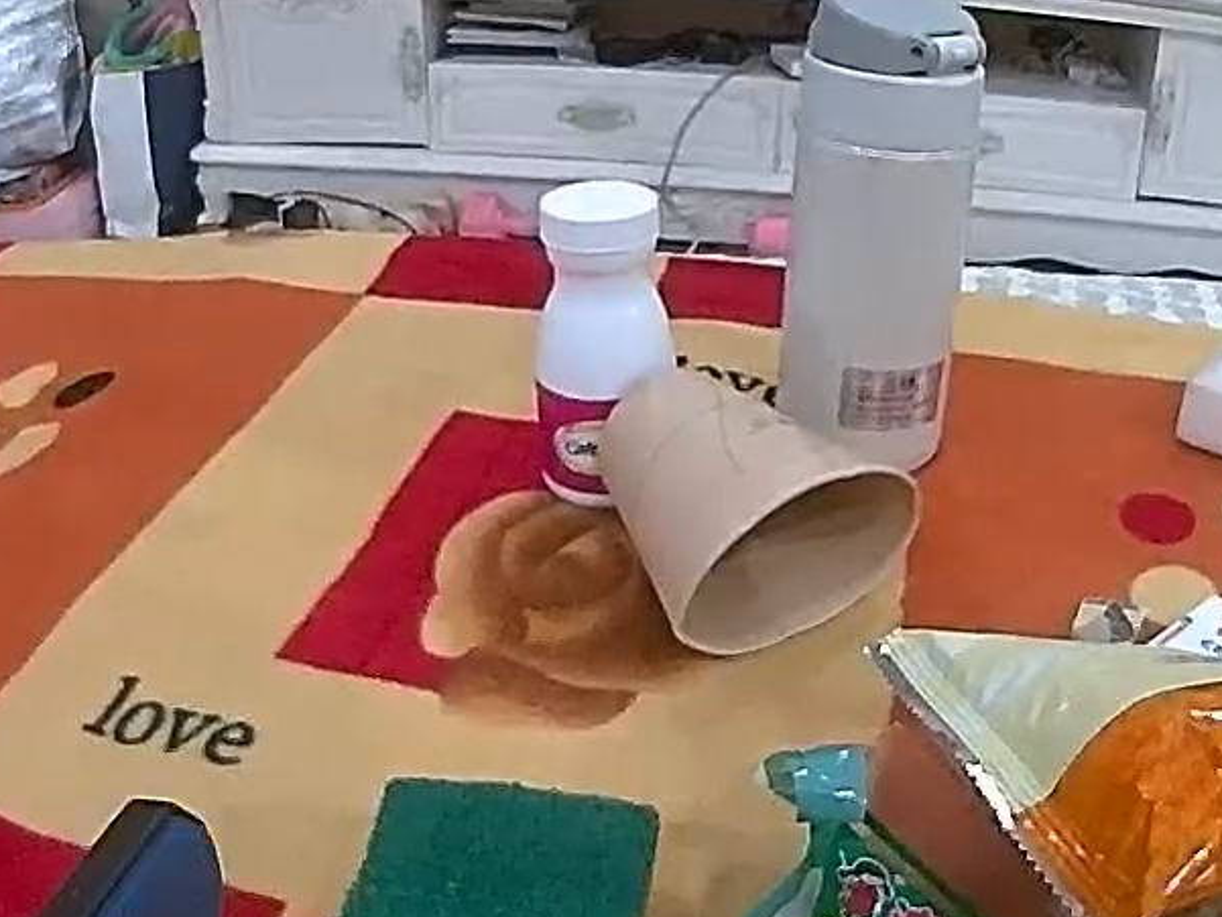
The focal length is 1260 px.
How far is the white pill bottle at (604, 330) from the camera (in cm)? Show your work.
Actual size ≈ 10.7 cm
Endpoints: (604, 181), (604, 503)
Size in the image = 503 - 181 = 322 px
Distance = focal length * actual size / size in the image = 1260 * 10.7 / 322 = 41.9 cm
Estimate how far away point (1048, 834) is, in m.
0.22
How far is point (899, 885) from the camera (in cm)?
23.5
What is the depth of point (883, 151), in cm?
39.9
